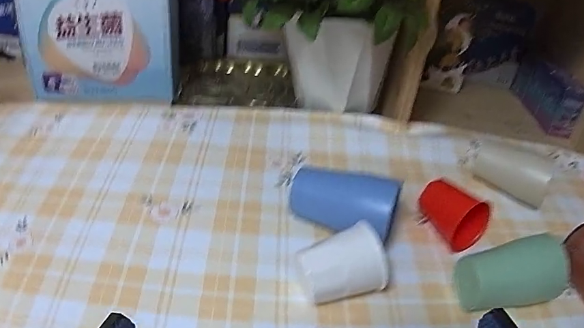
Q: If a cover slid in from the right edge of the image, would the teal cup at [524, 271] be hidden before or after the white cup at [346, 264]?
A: before
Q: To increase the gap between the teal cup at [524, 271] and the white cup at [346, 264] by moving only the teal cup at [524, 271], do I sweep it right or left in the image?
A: right
